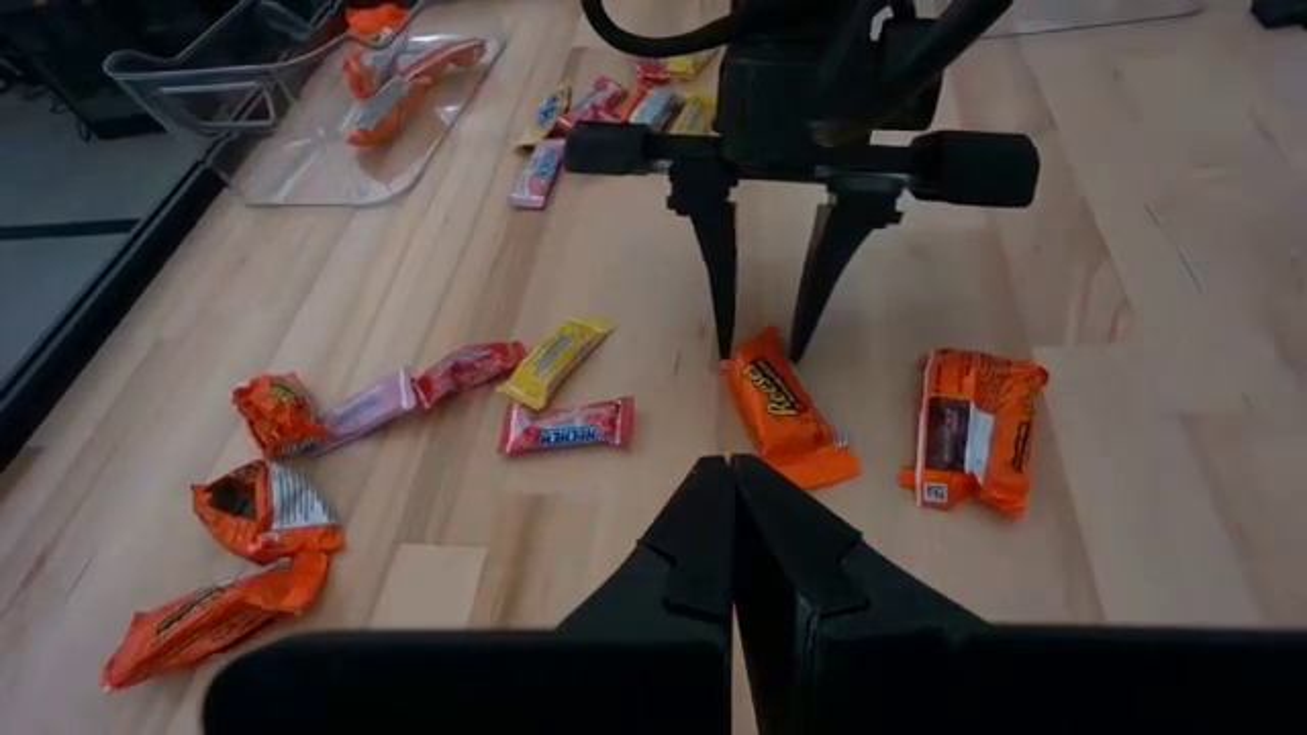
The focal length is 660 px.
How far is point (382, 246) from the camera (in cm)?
41.6
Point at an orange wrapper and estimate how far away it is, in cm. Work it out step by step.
Location: (797, 442)
Endpoints: (740, 348), (826, 484)
Size in the image = √((826 − 740)² + (484 − 348)²) = 161 px
Actual size ≈ 7.1 cm
Distance from the camera = focal length × actual size ÷ size in the image = 660 × 7.1 ÷ 161 = 29.1 cm
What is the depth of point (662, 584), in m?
0.065
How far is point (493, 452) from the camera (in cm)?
30.7
